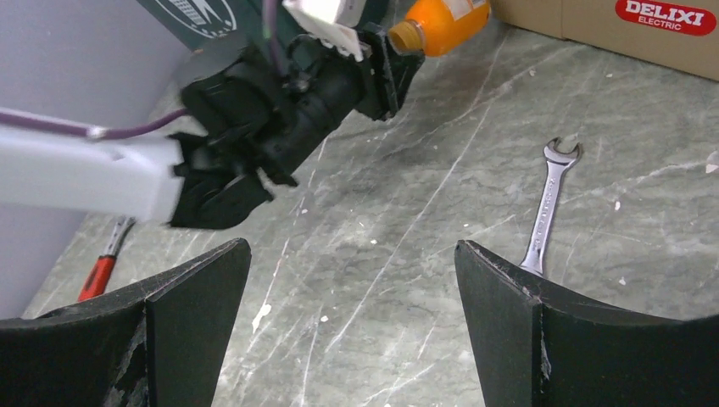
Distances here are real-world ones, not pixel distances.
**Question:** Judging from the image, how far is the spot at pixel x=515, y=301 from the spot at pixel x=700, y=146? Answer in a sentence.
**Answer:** The 3D distance between the spot at pixel x=515, y=301 and the spot at pixel x=700, y=146 comes to 0.340 meters.

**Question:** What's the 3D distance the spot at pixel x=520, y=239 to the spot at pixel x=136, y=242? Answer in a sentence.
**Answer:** The segment joining the spot at pixel x=520, y=239 and the spot at pixel x=136, y=242 has a length of 0.566 meters.

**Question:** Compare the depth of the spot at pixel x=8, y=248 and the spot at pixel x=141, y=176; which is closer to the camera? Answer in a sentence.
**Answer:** From the camera's viewpoint, the closer of the spot at pixel x=8, y=248 and the spot at pixel x=141, y=176 is the spot at pixel x=141, y=176.

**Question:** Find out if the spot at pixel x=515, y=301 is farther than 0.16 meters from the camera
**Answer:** no

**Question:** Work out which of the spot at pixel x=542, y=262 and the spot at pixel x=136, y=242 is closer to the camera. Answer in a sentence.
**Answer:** Looking at the spot at pixel x=542, y=262 and the spot at pixel x=136, y=242, what sits nearer the lens is the spot at pixel x=542, y=262.

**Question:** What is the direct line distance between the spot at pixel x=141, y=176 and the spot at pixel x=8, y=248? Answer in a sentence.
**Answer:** The vector from the spot at pixel x=141, y=176 to the spot at pixel x=8, y=248 has a length of 0.567 meters.

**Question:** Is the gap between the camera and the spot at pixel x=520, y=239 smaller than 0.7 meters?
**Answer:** yes

